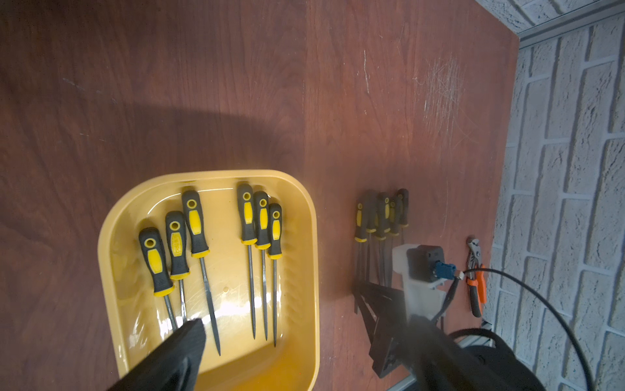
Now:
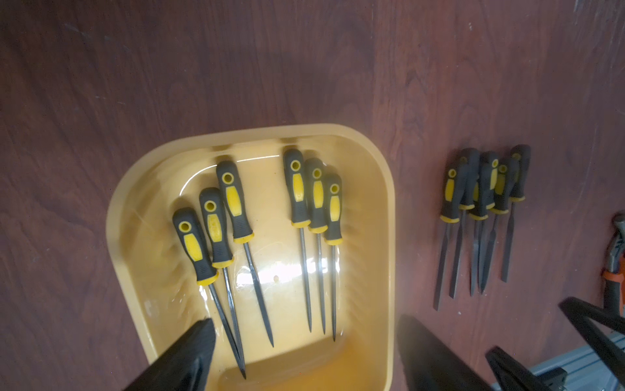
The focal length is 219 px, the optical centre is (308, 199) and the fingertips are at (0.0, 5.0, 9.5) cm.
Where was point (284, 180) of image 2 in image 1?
[237, 207]
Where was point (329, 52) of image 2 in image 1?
[273, 119]
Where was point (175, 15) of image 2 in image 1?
[159, 83]
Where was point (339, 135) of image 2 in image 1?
[278, 177]
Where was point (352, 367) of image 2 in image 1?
[290, 365]
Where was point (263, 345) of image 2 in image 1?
[211, 355]
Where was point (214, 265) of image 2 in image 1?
[172, 277]
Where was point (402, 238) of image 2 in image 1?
[328, 254]
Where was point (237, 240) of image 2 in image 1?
[194, 255]
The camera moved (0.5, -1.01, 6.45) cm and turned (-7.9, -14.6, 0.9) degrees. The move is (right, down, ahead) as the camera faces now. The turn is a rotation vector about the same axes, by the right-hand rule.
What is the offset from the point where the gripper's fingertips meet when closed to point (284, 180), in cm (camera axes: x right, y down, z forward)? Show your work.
Same point in image 1: (237, 207)
Lens distortion: small, but non-square pixels can throw off triangulation
Depth: about 19.2 cm
Right of the camera = (x - centre x) * depth / focal length = (284 - 308) * 19.2 / 219 = -2.1 cm
Down from the camera = (y - centre y) * depth / focal length = (180 - 199) * 19.2 / 219 = -1.7 cm
From the fingertips = (right, down, depth) - fingertips = (-2.1, -1.7, 19.2) - (0.0, 5.0, 9.5) = (-2.1, -6.7, 9.7) cm
Between the fingers? no
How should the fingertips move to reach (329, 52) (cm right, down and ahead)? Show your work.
Same point in image 1: (273, 119)
Lens distortion: small, but non-square pixels can throw off triangulation
Depth: about 17.8 cm
Right of the camera: about 1.8 cm
Down from the camera: about -11.2 cm
From the fingertips = (right, down, depth) - fingertips = (1.8, -11.2, 17.8) - (0.0, 5.0, 9.5) = (1.8, -16.2, 8.3) cm
Between the fingers? no
